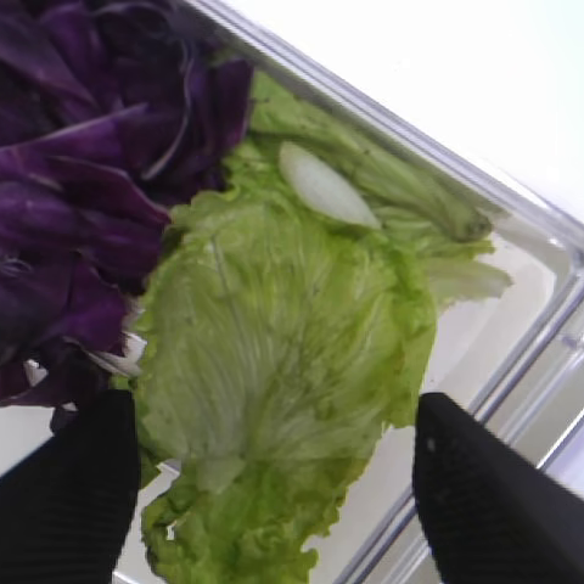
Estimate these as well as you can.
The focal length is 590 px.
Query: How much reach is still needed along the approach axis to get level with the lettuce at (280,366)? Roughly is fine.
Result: 0.04 m
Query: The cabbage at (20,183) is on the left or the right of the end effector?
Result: left
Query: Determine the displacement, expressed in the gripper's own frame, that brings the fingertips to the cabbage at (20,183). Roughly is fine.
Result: left: 0.06 m, then up: 0.04 m, then forward: 0.05 m
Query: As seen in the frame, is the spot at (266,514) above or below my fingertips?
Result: below
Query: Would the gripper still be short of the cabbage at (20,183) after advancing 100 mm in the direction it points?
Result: no
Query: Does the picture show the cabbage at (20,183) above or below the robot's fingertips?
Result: above
